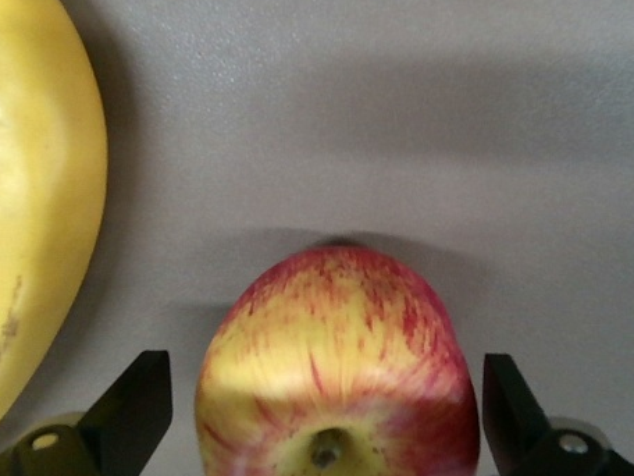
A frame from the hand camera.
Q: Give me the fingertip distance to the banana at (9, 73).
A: 12.2 cm in a straight line.
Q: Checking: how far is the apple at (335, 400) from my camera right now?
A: That's 11.2 cm.
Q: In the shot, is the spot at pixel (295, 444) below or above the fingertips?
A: The spot at pixel (295, 444) appears below the fingertips in the shot.
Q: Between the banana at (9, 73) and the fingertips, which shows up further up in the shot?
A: In the shot, the banana at (9, 73) appears further up.
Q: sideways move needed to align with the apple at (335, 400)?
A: I'd say 0.5 cm right.
